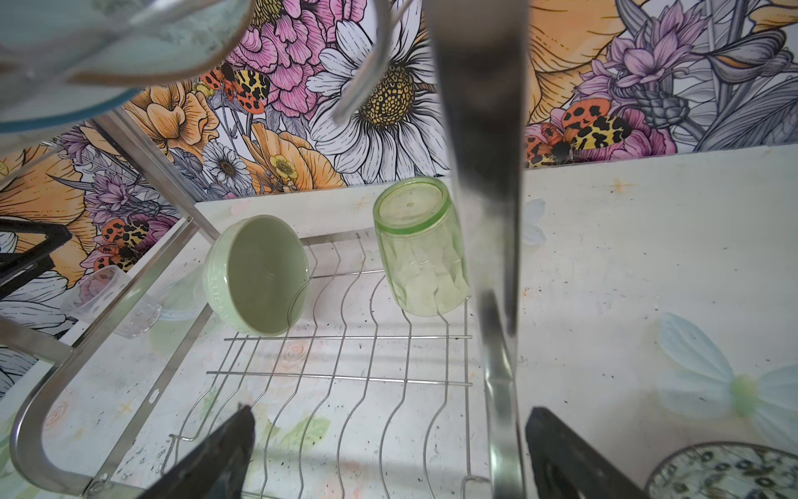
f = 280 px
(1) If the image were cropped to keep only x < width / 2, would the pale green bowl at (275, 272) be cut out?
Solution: no
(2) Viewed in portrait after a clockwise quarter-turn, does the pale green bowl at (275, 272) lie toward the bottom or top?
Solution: top
